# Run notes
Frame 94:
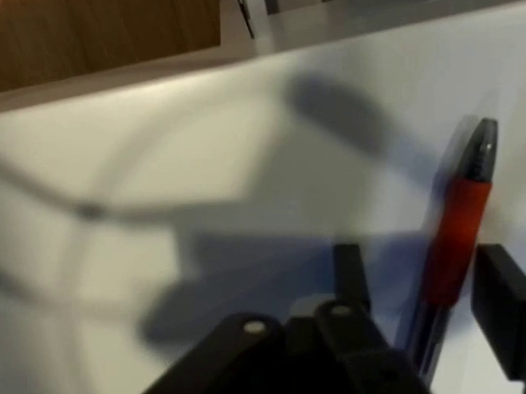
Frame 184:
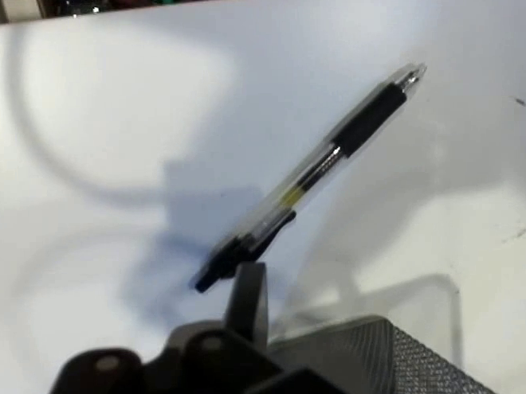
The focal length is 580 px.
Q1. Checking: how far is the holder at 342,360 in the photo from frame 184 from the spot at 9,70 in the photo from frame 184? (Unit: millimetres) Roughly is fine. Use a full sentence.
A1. The actual distance between the holder at 342,360 in the photo from frame 184 and the spot at 9,70 in the photo from frame 184 is close to 185 mm.

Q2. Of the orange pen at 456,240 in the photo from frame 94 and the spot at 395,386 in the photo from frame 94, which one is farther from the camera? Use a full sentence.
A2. Of the spot at 395,386 in the photo from frame 94 and the orange pen at 456,240 in the photo from frame 94, the more remote from the camera is the orange pen at 456,240 in the photo from frame 94.

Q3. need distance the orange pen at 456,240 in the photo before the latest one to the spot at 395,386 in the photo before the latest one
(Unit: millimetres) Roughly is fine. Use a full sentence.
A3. The segment joining the orange pen at 456,240 in the photo before the latest one and the spot at 395,386 in the photo before the latest one has a length of 76 mm.

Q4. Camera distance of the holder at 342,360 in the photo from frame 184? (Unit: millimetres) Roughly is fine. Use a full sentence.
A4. From where the picture was taken, the holder at 342,360 in the photo from frame 184 is about 270 mm away.

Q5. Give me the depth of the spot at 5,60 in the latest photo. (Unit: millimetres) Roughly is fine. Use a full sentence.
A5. From the lens, the spot at 5,60 in the latest photo is about 228 mm away.

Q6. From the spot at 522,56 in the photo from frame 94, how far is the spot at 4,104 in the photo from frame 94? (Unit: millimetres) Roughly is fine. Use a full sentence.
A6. The real-world distance between the spot at 522,56 in the photo from frame 94 and the spot at 4,104 in the photo from frame 94 is approximately 132 mm.

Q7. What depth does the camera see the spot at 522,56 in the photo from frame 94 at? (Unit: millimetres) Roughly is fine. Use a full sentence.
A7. The estimated depth of the spot at 522,56 in the photo from frame 94 from the camera is 147 mm.

